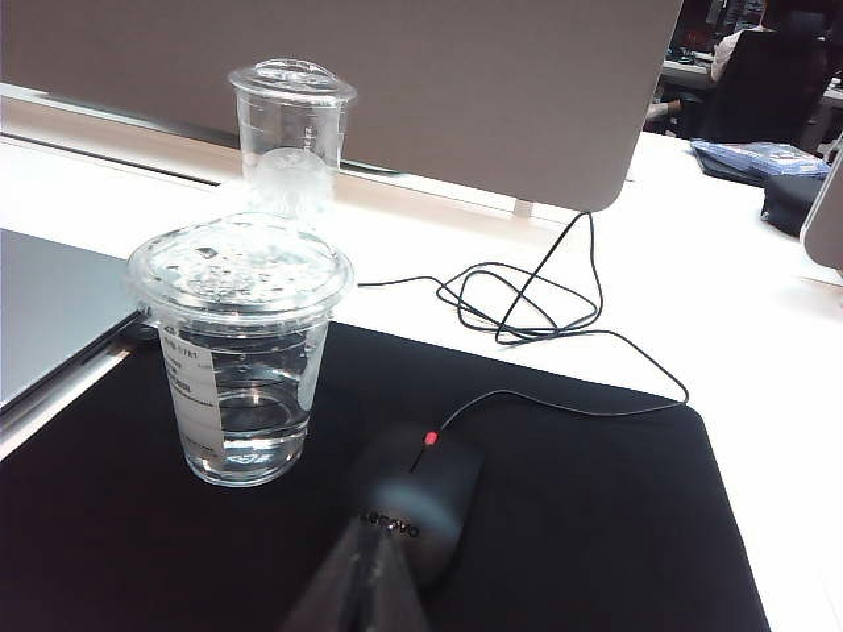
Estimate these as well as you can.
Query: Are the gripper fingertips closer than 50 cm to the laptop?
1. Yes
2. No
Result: 1
